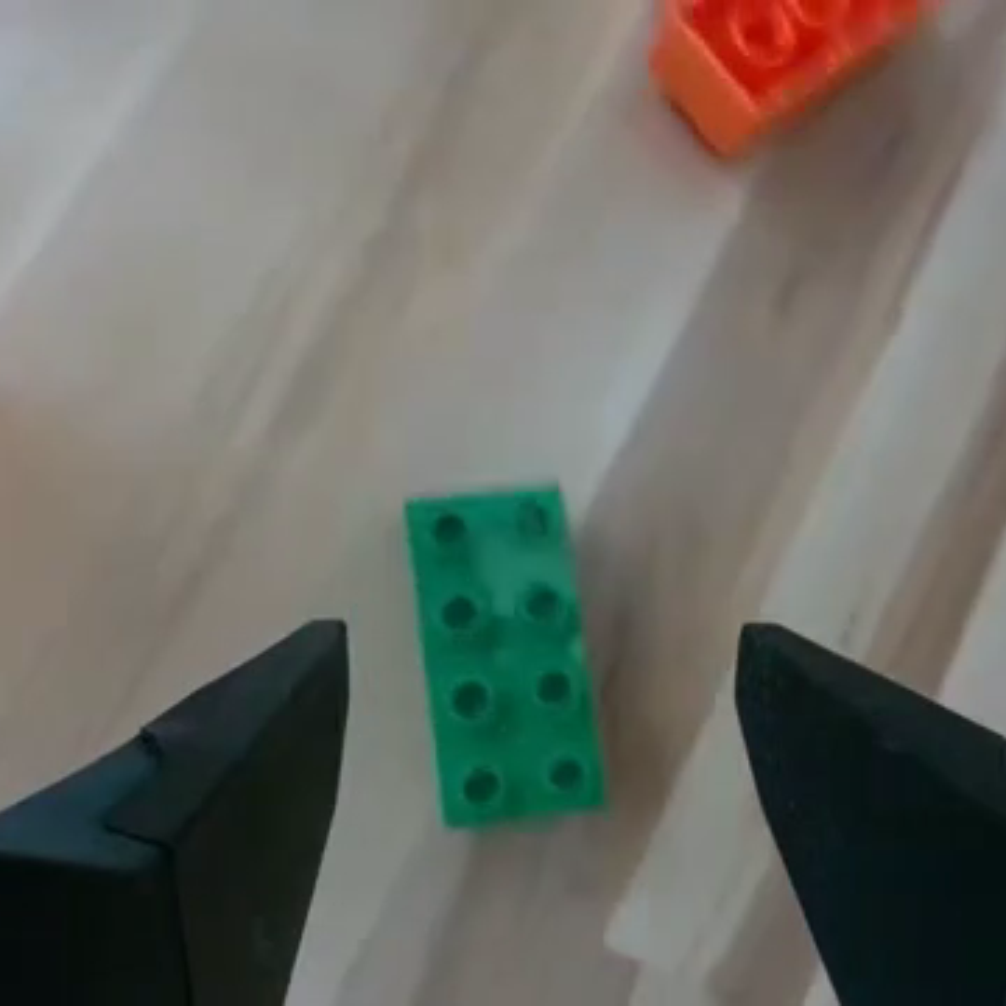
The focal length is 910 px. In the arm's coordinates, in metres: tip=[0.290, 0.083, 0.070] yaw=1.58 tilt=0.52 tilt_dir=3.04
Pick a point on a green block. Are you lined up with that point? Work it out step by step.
Green block: pixel (509, 686)
Where the gripper would land: (511, 669)
Error right in the image ≈ 0.000 m
Error up in the image ≈ -0.003 m
Image right, in the arm's axes = (cos(yaw), sin(yaw)) = (cos(1.58), sin(1.58)) = (-0.009, 1.000)
Image up, in the arm's axes = (-sin(yaw), cos(yaw)) = (-1.000, -0.009)
Move = error right * image right + error up * image up = 0.000 * (-0.009, 1.000) + (-0.003) * (-1.000, -0.009) = (0.003, 0.000) m
New position = tip + move = (0.290, 0.083) + (0.003, 0.000) = (0.293, 0.083) m
Length of the move = sqrt(0.003^2 + 0.000^2) = 0.003 m
Lined up (within 0.02 m)? 0.003 < 0.02, so yes
